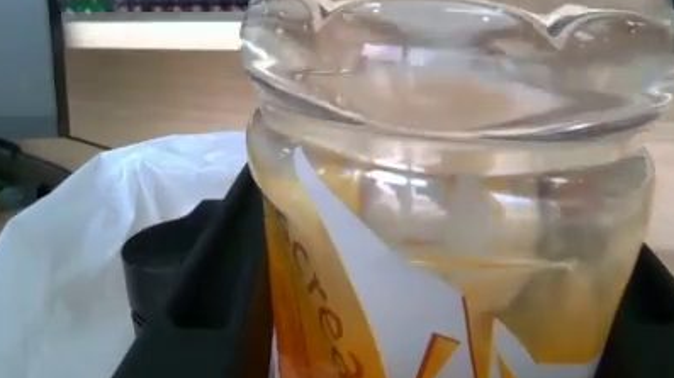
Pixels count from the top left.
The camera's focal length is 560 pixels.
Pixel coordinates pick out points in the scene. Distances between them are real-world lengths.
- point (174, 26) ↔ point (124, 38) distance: 0.040 m.
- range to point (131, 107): 0.504 m.
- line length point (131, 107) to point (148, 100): 0.021 m.
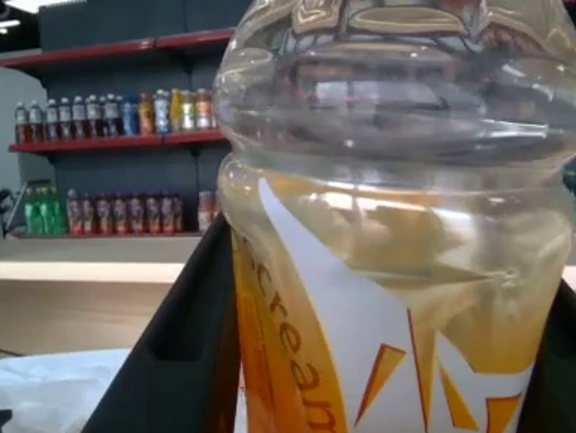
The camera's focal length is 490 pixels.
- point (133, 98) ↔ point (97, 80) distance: 0.249 m.
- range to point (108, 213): 1.909 m.
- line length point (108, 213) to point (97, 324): 1.410 m.
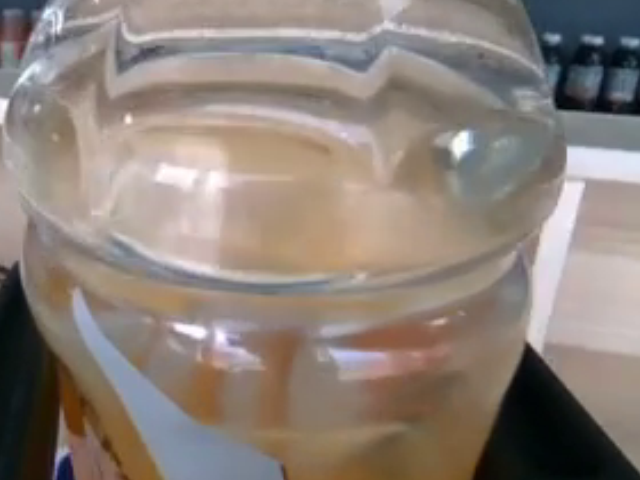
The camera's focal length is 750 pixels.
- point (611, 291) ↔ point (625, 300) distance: 0.013 m.
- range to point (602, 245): 0.557 m.
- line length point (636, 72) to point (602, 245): 1.347 m.
